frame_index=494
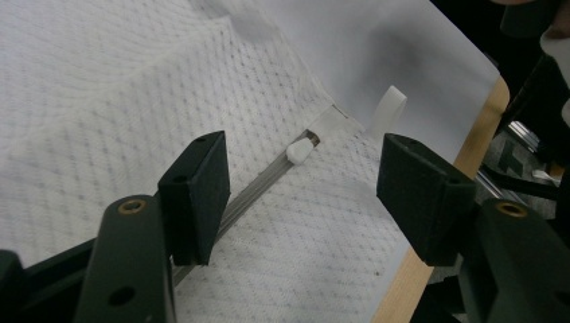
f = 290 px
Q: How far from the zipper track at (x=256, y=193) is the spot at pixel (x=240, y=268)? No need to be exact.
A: Roughly 4 cm.
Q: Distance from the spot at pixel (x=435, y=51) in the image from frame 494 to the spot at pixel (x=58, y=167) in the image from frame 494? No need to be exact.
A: Around 29 cm.
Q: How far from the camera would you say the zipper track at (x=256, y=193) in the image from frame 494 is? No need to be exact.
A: About 15 cm from the camera.
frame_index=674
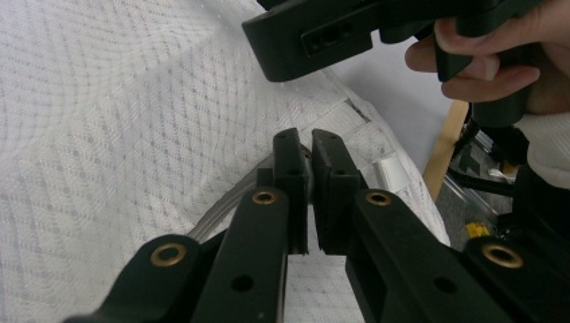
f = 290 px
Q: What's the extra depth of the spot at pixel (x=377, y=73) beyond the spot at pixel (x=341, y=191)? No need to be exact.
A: The gap is 18 cm.
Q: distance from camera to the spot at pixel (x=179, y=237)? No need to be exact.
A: 6 cm, roughly.
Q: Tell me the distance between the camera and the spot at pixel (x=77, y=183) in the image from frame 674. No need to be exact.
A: Roughly 13 cm.
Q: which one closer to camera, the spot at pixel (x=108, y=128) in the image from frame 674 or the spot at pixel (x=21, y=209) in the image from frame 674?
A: The spot at pixel (x=21, y=209) in the image from frame 674, I think.
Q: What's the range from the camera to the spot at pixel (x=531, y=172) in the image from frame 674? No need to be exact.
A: The depth is 27 cm.
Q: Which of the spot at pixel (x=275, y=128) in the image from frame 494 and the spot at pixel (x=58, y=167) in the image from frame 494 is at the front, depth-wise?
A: Going with the spot at pixel (x=58, y=167) in the image from frame 494.
